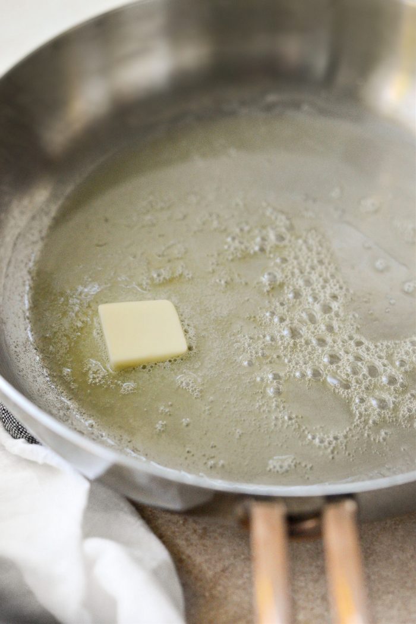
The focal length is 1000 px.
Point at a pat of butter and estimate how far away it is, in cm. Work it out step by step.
Pixel: (141, 332)
Opposite edges: (103, 330), (184, 335)
Apparent size = sqrt((184 - 103)**2 + (335 - 330)**2) = 81 px
Real size ~ 3.2 cm
Distance from the camera = focal length * real size / apparent size = 1000 * 3.2 / 81 = 39.5 cm
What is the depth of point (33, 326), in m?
0.41
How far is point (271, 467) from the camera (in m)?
0.38
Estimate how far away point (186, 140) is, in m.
0.49
